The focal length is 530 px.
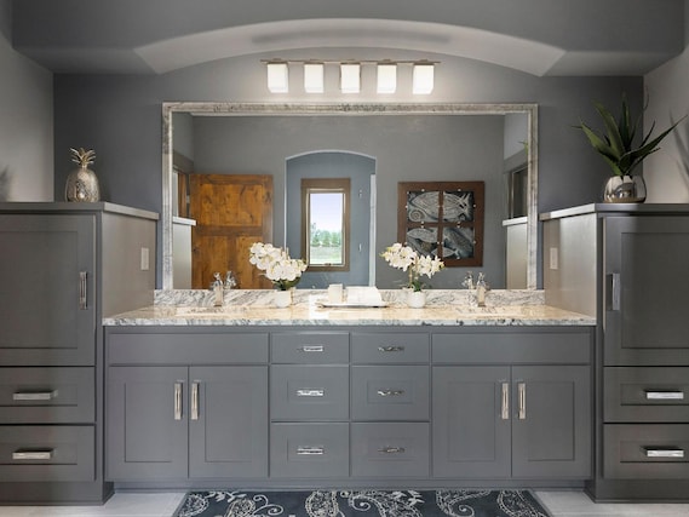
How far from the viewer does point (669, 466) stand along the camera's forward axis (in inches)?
93.3

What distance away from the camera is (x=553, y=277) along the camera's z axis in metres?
2.84

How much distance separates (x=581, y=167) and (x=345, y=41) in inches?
58.3

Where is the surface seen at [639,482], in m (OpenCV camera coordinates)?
(1.33, 1.01, 2.39)

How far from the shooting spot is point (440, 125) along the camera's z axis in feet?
9.73

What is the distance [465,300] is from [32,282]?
2140 mm

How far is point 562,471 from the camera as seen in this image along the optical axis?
240 cm

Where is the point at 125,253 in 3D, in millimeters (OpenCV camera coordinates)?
(-1059, -23, 2585)

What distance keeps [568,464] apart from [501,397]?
0.43 m

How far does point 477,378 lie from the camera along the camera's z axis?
2396 mm

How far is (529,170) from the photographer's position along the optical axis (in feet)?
9.73

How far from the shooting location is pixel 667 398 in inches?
92.4

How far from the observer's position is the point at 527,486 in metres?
2.46

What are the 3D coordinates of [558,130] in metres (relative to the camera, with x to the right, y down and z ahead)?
(1.20, -0.72, 2.97)

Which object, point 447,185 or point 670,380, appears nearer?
point 670,380

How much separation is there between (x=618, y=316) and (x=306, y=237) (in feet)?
5.20

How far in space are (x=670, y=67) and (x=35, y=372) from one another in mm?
3408

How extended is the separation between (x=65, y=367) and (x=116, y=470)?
1.68 feet

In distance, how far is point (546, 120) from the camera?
2972 millimetres
